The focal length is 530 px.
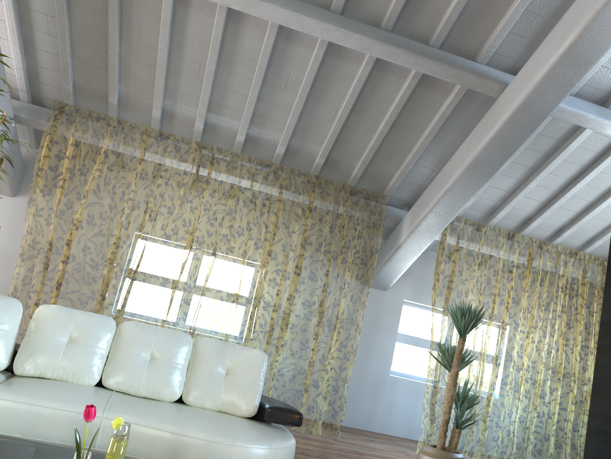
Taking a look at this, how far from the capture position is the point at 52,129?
16415 millimetres

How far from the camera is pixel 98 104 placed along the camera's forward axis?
5.28 m

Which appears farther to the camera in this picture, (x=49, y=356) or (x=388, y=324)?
(x=388, y=324)

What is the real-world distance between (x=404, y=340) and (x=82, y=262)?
709 centimetres

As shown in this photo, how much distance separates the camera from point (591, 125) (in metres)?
4.54

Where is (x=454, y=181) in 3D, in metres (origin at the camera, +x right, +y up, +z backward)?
(1.36, 0.44, -4.82)

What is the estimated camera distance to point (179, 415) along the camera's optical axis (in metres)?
2.89

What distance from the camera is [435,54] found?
4248mm

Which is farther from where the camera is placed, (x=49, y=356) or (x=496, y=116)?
(x=496, y=116)

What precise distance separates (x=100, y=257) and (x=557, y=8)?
9.46 metres

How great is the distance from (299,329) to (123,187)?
4.83 metres

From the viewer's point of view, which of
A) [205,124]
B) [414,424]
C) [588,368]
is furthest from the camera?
[588,368]

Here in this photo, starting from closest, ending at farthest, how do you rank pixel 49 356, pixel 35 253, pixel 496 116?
pixel 49 356 < pixel 496 116 < pixel 35 253

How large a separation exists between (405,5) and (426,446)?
3.60m

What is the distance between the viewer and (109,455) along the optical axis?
2.08 m

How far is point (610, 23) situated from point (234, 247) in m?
8.59

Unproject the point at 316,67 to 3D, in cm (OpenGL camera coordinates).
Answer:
(10, 140, -459)

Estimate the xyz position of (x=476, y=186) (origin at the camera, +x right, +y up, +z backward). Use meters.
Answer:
(1.56, 0.39, -4.84)

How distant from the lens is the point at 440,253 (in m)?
16.6

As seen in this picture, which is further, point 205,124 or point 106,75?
point 205,124

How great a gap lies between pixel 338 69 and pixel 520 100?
154 centimetres

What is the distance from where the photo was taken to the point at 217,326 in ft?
35.2

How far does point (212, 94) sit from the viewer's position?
5.03m
